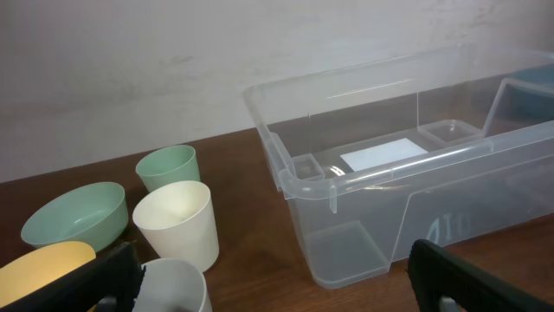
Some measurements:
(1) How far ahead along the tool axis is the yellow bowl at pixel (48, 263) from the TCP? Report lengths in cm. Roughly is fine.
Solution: 15 cm.
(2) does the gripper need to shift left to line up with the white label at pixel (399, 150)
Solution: Nope.
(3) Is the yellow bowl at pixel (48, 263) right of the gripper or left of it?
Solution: Left.
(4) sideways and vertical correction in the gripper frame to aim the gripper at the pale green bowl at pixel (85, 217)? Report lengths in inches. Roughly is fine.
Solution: Left: 11 in, down: 8 in.
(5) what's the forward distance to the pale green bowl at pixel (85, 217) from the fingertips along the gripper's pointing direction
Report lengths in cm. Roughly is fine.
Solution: 26 cm.
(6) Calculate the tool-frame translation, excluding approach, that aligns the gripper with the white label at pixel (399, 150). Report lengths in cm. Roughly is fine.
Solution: Right: 20 cm, down: 12 cm.
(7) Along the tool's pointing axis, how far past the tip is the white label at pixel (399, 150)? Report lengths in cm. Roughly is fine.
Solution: 34 cm.
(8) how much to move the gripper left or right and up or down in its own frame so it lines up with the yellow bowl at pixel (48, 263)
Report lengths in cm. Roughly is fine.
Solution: Left: 25 cm, down: 17 cm.
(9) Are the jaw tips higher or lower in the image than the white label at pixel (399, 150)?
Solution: Lower.
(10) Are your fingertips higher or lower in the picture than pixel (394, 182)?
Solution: Lower.
